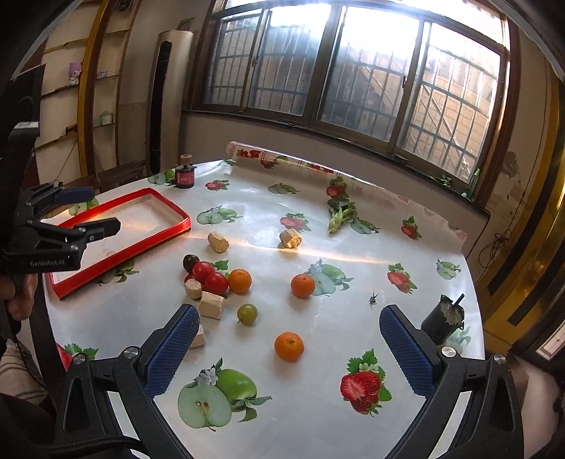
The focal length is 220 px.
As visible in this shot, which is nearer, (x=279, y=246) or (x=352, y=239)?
(x=279, y=246)

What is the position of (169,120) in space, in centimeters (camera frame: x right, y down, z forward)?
(-113.2, -117.2, 160.1)

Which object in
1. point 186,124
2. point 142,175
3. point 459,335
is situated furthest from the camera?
point 186,124

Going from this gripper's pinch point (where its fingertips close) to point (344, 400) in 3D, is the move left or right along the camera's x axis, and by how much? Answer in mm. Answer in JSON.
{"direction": "right", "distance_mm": 65}

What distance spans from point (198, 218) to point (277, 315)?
0.935ft

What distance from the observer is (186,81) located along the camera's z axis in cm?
157.3

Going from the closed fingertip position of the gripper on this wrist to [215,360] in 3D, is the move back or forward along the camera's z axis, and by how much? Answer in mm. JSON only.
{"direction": "forward", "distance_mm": 89}

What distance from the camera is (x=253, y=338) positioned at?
254 mm

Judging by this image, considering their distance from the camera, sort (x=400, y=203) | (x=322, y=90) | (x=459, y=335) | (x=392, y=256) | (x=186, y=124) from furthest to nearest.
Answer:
(x=186, y=124) > (x=322, y=90) > (x=400, y=203) > (x=392, y=256) > (x=459, y=335)

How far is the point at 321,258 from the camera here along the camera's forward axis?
0.416 meters

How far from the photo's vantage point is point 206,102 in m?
1.873

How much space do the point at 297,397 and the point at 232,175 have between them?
65.3 cm

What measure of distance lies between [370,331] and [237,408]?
0.712 feet

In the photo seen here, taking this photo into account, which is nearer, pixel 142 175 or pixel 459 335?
pixel 459 335

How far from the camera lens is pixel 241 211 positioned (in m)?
0.500

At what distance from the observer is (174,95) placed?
4.899 ft

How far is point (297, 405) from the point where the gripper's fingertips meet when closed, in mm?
157

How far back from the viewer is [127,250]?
0.283 m

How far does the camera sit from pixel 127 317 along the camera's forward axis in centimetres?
22.4

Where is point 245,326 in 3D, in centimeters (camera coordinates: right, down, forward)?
(-5.5, 10.9, 26.7)

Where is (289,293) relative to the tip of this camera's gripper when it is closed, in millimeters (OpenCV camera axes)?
(0, 41, 201)

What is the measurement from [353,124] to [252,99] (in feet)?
3.096

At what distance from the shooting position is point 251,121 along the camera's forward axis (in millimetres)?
1529

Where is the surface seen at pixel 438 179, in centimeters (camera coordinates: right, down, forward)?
(92.3, -39.0, 105.9)

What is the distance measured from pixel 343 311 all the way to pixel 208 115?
207.8 cm

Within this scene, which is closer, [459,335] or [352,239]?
[459,335]

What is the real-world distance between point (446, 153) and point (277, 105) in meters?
1.404
